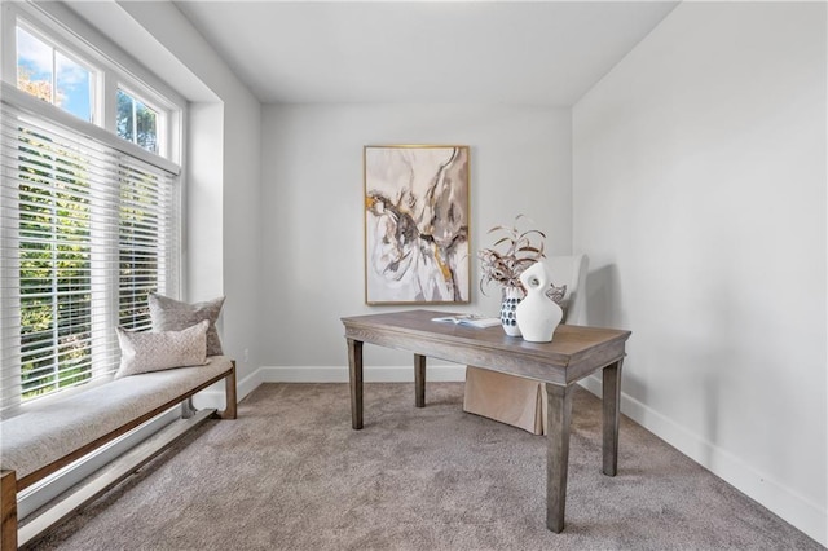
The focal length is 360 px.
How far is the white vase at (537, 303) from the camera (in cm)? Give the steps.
Edges: (524, 270), (550, 342)
True size: about 32.5 cm
Apparent size = sqrt((550 - 524)^2 + (342 - 270)^2) = 77 px
Distance from the camera = focal length * true size / apparent size = 360 * 32.5 / 77 = 151.9 cm
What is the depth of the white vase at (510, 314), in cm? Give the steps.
Edges: (512, 286), (509, 336)
True size: about 23.5 cm
Apparent size = sqrt((512 - 509)^2 + (336 - 286)^2) = 50 px
Distance from the camera = focal length * true size / apparent size = 360 * 23.5 / 50 = 169.2 cm
